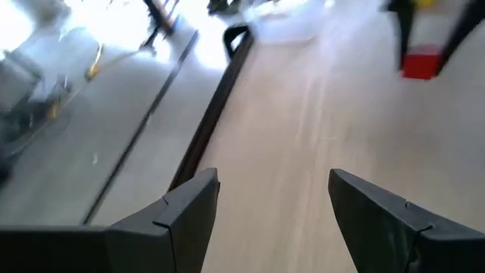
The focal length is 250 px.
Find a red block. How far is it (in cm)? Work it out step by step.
Pixel: (421, 59)
Opposite edges: (419, 78), (423, 46)
Size in the image = sqrt((423 - 419)^2 + (78 - 46)^2) = 32 px
Physical size ≈ 3.5 cm
Distance from the camera = focal length * physical size / size in the image = 250 * 3.5 / 32 = 27.3 cm
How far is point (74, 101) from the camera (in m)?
2.415
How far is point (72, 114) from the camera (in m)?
2.301
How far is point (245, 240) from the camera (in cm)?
29.7
